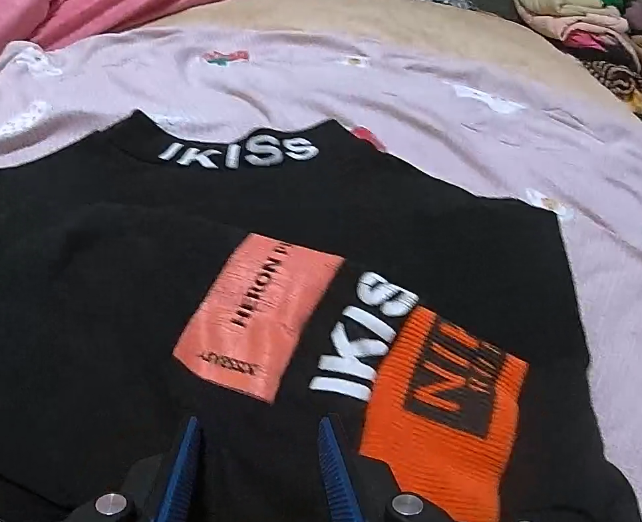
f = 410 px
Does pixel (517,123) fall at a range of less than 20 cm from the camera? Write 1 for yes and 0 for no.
0
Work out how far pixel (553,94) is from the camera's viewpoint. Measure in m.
Depth: 0.465 m.
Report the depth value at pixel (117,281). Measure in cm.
About 14.5 cm.
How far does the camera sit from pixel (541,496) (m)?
About 0.112 m from the camera.
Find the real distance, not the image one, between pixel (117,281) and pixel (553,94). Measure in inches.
The distance is about 22.4 in.
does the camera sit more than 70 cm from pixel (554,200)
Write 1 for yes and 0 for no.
0
